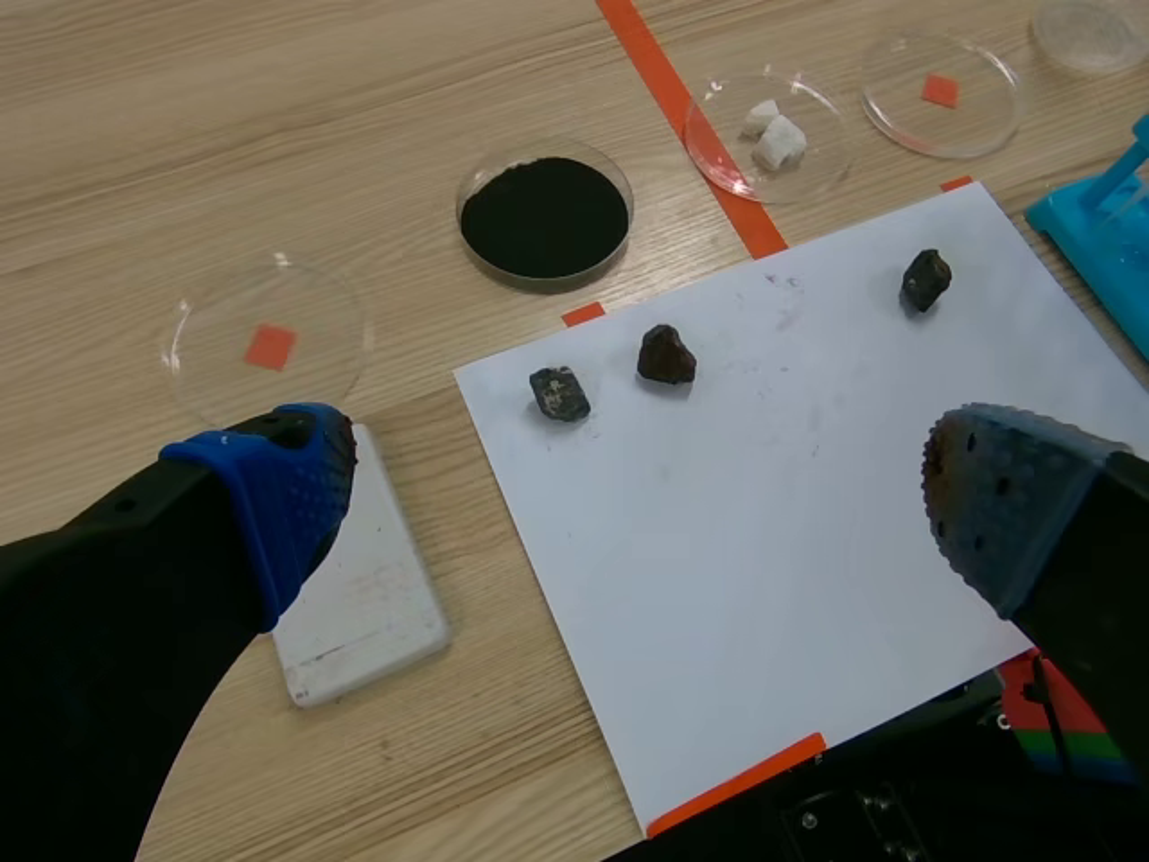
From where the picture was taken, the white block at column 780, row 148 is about 14 in away.
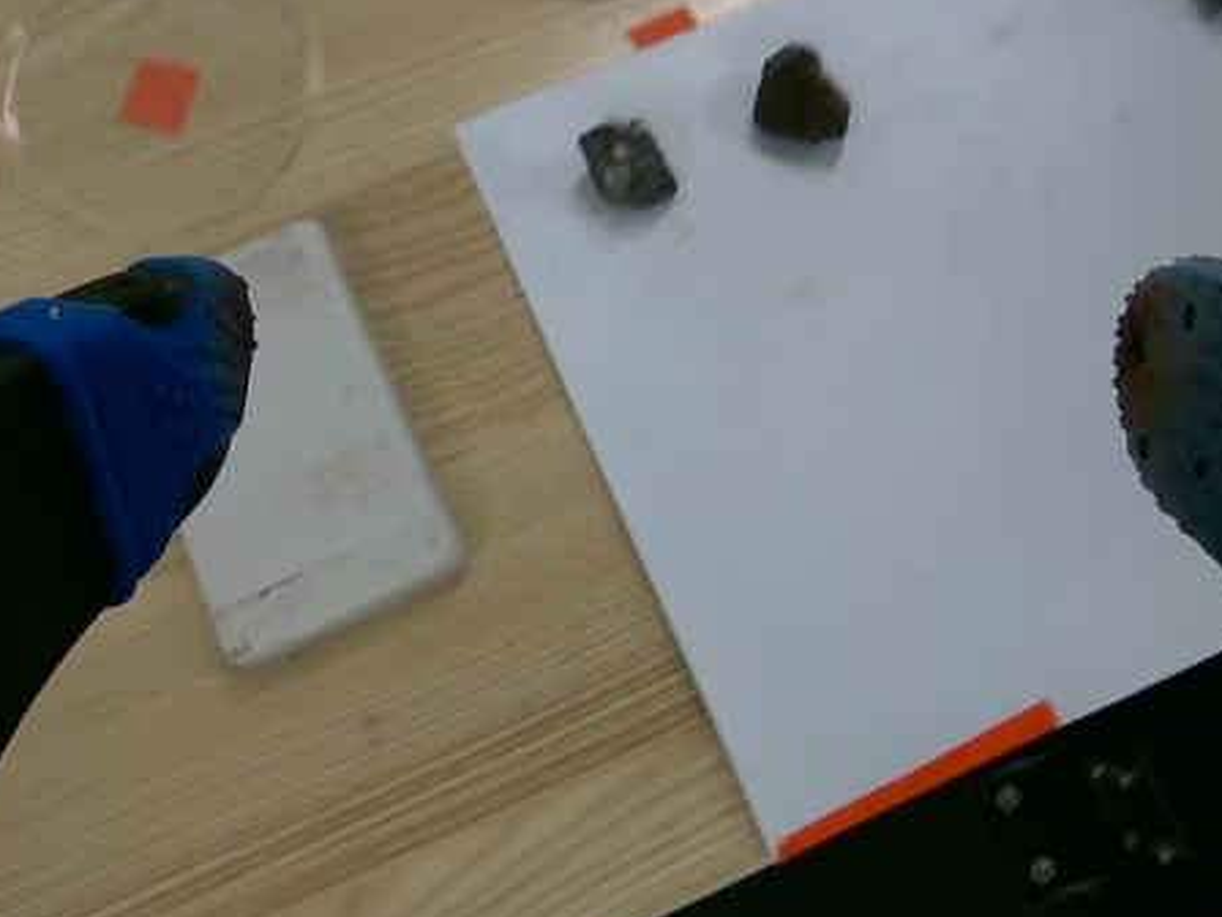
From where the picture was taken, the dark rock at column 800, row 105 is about 11 in away.
